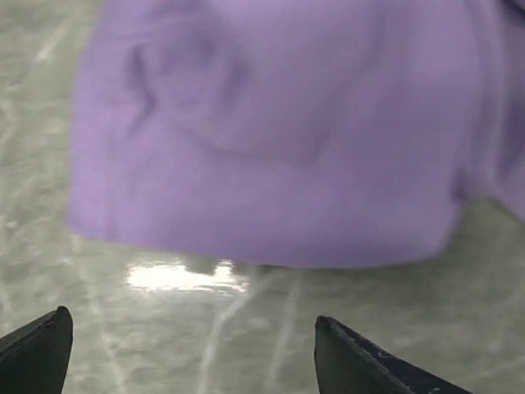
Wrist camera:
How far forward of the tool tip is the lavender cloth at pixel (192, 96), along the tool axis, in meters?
0.086
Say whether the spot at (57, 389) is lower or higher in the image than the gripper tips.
lower
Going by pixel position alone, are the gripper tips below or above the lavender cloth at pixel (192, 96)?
below
